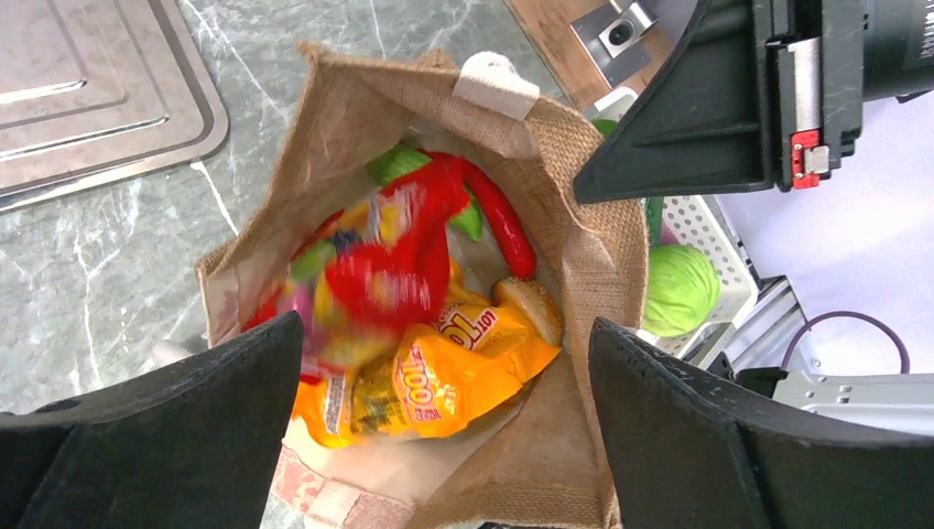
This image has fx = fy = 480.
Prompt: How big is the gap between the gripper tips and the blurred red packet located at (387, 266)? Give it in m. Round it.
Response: 0.18

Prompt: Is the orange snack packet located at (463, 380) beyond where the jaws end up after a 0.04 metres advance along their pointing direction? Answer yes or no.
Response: Yes.

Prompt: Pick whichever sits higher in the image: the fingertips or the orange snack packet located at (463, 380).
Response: The fingertips.

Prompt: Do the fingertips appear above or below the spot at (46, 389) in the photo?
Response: Above.

